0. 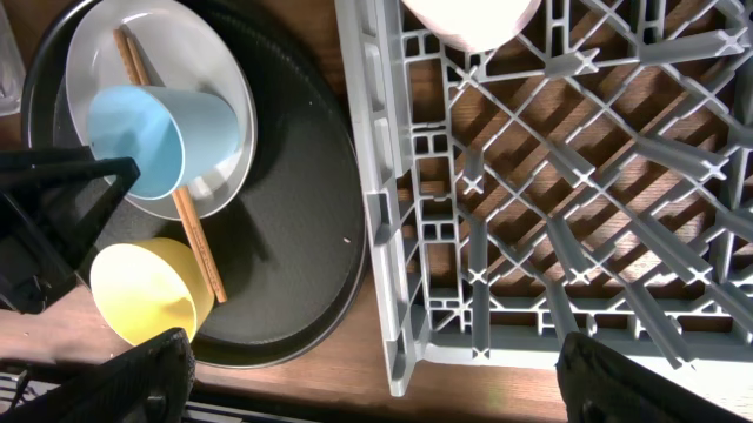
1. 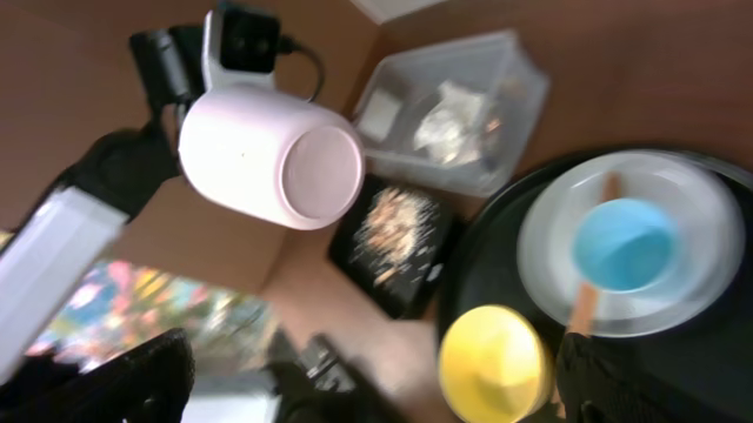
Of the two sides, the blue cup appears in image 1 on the right.
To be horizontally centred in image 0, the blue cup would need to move right.
